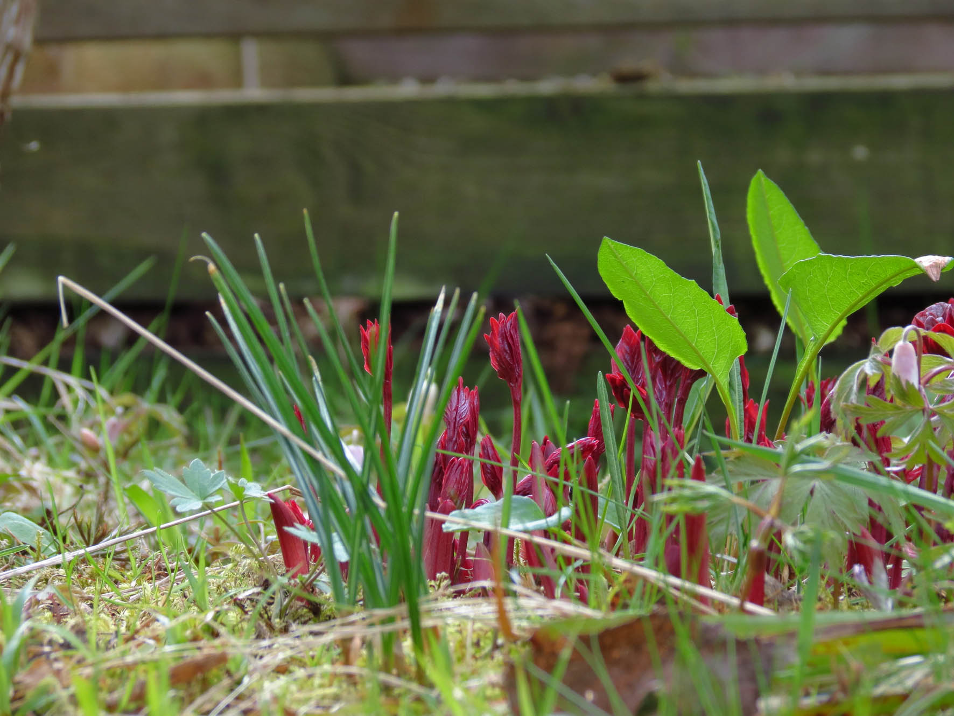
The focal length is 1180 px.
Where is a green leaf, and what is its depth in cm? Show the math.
Pixel: (721, 289)
Opposite edges: (700, 161), (740, 431)
Span in the image = √((740 − 700)² + (431 − 161)²) = 273 px
Actual span ≈ 13.6 cm
Distance = focal length × actual span / span in the image = 1180 × 13.6 / 273 = 58.8 cm
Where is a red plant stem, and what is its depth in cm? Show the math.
Pixel: (514, 454)
Opposite edges: (509, 565), (518, 386)
Span in the image = √((518 − 509)² + (565 − 386)²) = 179 px
Actual span ≈ 8.6 cm
Distance = focal length × actual span / span in the image = 1180 × 8.6 / 179 = 56.7 cm
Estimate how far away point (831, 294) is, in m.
0.534
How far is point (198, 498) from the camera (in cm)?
55.5
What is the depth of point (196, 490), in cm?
55.6
